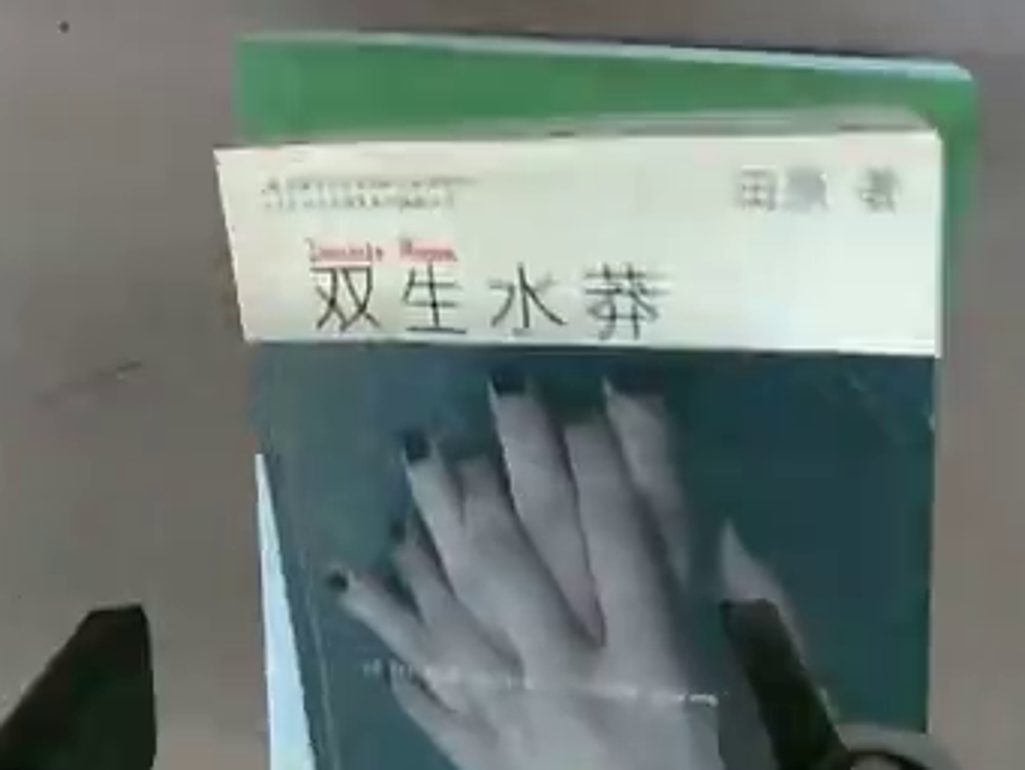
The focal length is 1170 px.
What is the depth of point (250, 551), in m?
0.374
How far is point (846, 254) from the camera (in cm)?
25.0
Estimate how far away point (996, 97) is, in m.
0.295
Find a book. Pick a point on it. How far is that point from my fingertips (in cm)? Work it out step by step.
Where the fingertips would meet: at (442, 627), depth: about 15.6 cm
Book: at (671, 245), depth: about 25.9 cm
Ahead = object depth - fingertip depth = 25.9 - 15.6 = 10.3 cm
Right of the fingertips: about 4.5 cm
Down from the fingertips: about -4.9 cm
Total distance = sqrt(ahead^2 + right^2 + down^2) = sqrt(10.3^2 + 4.5^2 + (-4.9)^2) = 12.3 cm
